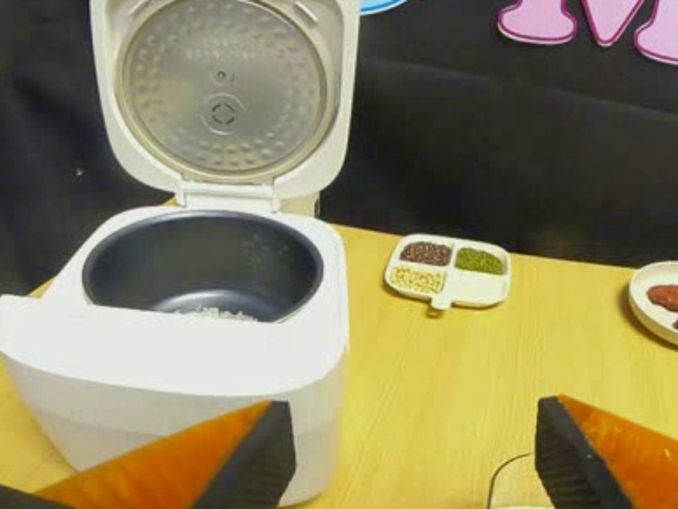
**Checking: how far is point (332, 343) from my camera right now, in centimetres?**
Roughly 32.6 cm

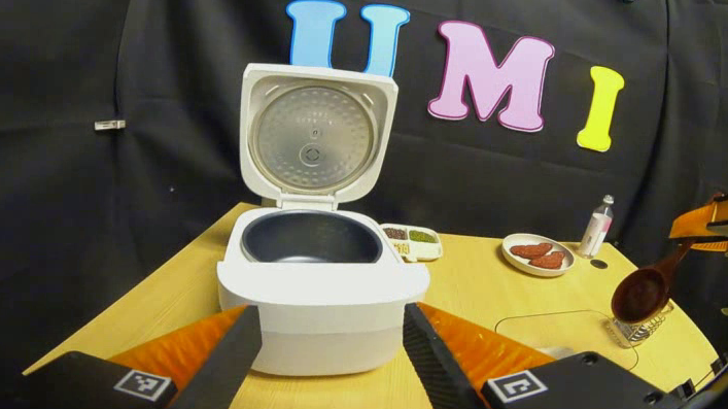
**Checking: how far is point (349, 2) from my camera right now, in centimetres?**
Roughly 72.4 cm

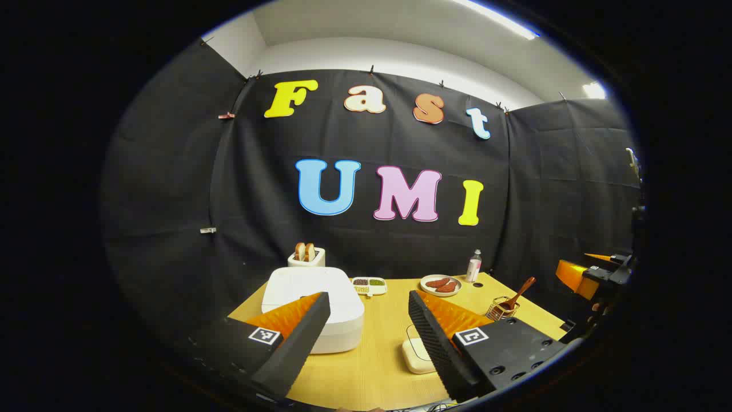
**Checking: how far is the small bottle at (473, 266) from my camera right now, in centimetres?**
Roughly 74.0 cm

